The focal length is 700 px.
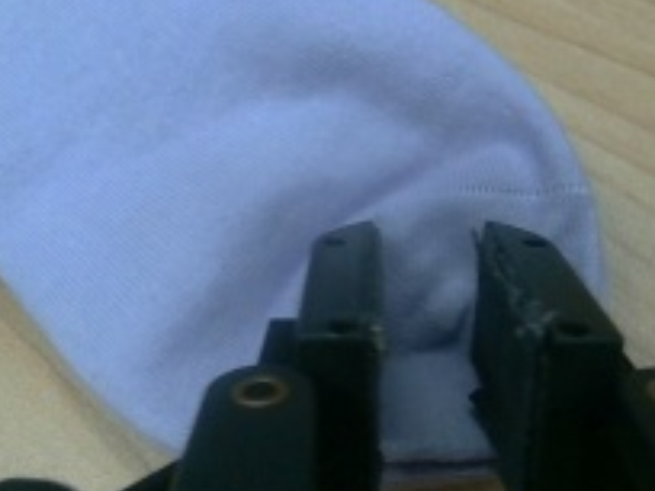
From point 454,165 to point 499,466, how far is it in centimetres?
4.3

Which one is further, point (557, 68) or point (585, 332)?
point (557, 68)

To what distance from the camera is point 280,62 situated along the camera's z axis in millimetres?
109

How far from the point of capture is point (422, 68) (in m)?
0.100

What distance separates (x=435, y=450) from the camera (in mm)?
86

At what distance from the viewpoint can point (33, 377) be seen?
0.404ft

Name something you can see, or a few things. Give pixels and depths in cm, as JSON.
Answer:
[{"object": "sock", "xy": [162, 110], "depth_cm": 11.3}]

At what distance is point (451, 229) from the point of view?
99 millimetres

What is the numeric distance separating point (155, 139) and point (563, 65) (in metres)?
0.080

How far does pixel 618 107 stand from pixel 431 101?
0.167 feet

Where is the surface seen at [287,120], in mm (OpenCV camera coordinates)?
(-6, -19, 106)

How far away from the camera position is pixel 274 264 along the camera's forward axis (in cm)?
10.0

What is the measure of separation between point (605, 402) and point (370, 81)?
56 mm

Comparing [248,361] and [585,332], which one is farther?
[248,361]

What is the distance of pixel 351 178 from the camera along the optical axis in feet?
0.333

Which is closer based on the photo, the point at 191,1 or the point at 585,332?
the point at 585,332

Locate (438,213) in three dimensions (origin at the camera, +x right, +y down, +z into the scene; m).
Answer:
(0.016, -0.005, 0.099)

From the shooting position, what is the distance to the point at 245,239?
0.328 feet
